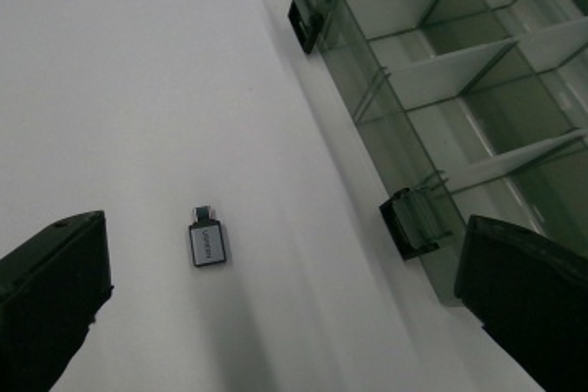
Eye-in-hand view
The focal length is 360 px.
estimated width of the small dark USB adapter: 1.4 cm
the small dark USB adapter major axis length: 2.5 cm
